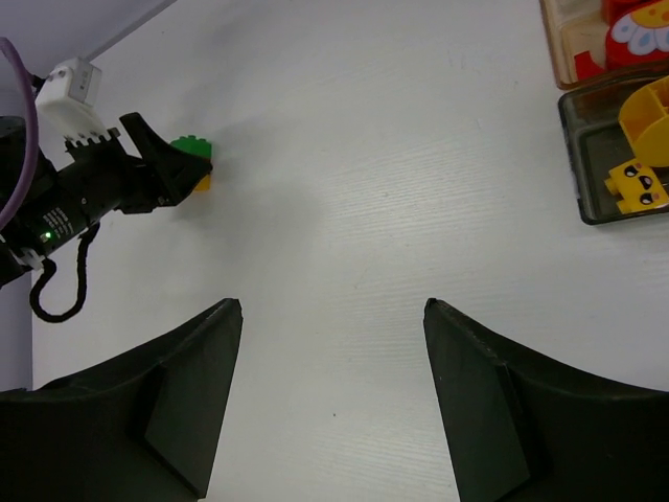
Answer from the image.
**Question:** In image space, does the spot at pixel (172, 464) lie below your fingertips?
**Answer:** Yes.

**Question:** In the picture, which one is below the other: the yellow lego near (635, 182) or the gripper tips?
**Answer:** The gripper tips.

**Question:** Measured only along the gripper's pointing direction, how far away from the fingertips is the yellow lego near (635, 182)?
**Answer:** ~11.0cm.

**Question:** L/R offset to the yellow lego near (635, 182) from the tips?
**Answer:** 18.2cm to the right.

